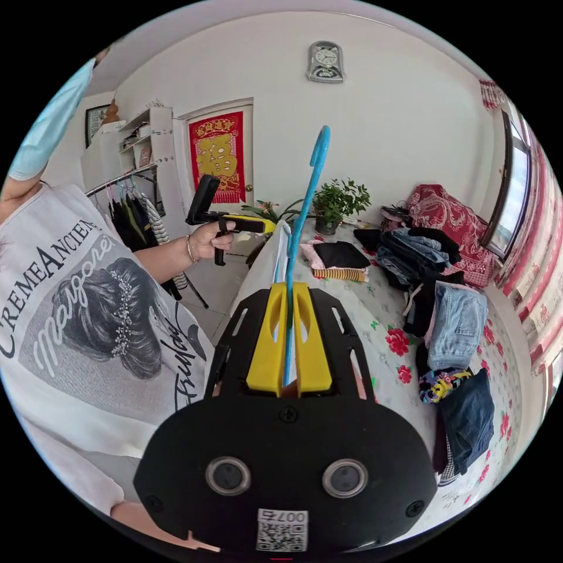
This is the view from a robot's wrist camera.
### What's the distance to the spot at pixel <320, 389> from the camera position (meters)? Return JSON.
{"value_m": 0.057}

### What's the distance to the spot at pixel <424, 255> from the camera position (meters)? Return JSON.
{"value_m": 0.662}

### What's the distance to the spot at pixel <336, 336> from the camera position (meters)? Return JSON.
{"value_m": 0.076}

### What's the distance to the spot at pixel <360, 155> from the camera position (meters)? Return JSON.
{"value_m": 1.109}

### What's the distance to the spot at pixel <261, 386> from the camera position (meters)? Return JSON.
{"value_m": 0.058}

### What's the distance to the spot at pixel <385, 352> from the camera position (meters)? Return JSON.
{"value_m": 0.595}

